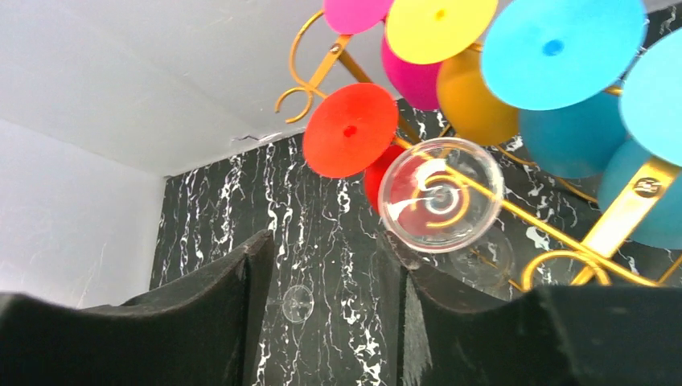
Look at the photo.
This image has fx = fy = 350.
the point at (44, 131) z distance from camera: 0.760 meters
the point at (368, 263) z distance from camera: 0.581 meters
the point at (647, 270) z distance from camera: 0.398 meters
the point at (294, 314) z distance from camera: 0.625 meters
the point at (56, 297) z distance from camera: 0.723 meters
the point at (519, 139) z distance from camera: 0.518 meters
